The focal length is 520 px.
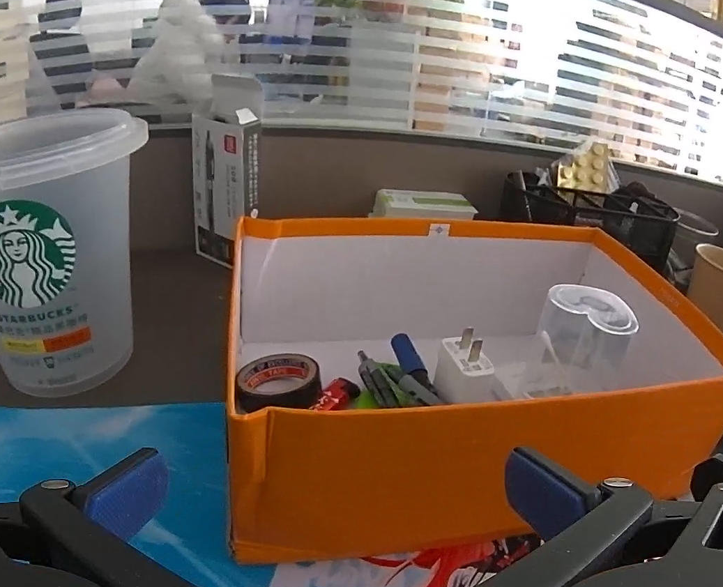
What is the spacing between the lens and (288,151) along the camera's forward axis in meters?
0.511

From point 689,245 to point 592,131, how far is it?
181mm

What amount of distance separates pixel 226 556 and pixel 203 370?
16.0cm

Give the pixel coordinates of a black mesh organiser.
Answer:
[595,215]

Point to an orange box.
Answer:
(477, 459)

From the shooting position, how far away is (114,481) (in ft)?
0.321

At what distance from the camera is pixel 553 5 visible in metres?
0.472

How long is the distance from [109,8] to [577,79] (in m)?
0.500

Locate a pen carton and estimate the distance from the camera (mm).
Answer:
(226, 194), 465 mm

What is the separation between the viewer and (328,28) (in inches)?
18.23

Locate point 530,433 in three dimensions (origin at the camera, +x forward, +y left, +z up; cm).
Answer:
(20.7, -7.2, -5.8)

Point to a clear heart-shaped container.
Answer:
(588, 333)

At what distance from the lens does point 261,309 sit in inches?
15.01

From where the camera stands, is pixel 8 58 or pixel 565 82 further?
pixel 565 82

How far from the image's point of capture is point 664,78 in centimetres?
52.3

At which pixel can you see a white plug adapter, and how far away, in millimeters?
(466, 368), 299 millimeters

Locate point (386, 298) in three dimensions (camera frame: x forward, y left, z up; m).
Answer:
(0.395, -0.019, -0.003)

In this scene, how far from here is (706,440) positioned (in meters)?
0.250

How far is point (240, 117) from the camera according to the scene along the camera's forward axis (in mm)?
424

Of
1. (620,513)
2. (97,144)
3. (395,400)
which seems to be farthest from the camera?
(395,400)

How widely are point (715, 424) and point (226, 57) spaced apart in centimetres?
50.4

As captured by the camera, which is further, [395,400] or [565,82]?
[565,82]
